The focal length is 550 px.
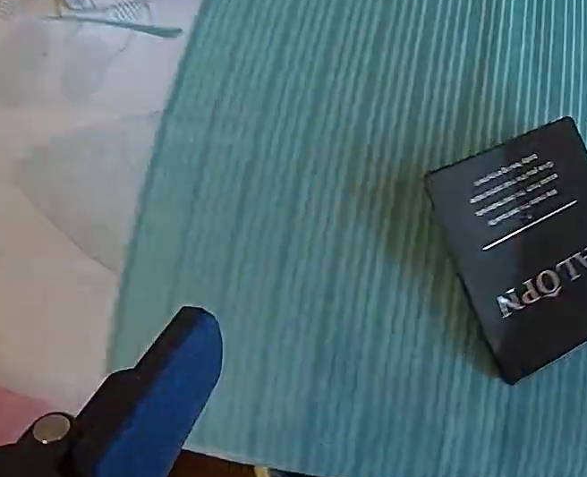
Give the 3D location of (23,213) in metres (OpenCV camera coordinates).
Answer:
(-0.103, -0.006, 0.190)

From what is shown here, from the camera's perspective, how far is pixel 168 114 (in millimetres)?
189

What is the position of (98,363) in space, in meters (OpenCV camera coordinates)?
(-0.068, 0.043, 0.179)

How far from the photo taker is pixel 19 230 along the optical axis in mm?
189

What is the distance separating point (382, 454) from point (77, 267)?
0.118 metres

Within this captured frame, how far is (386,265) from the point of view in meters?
0.172

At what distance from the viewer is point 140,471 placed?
88 millimetres

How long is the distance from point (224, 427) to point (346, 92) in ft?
0.387

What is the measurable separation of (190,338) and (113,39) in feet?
0.452

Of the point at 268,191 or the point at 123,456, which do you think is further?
the point at 268,191

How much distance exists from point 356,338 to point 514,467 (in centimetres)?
6.7

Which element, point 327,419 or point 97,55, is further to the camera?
point 97,55

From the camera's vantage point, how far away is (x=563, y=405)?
6.23 inches

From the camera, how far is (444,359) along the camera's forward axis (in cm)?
16.6

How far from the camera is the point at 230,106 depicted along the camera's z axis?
0.186 m

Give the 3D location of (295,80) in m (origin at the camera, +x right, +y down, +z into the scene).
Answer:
(0.000, -0.054, 0.185)

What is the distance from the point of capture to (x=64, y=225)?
0.614 feet

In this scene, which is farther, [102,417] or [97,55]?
[97,55]

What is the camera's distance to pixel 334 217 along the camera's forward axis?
0.578 ft

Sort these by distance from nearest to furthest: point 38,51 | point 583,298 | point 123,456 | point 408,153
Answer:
point 123,456 < point 583,298 < point 408,153 < point 38,51

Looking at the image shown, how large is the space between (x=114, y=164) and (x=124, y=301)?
47 millimetres

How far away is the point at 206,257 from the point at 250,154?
0.037 metres

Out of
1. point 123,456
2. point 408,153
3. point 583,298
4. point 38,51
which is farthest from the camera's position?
point 38,51
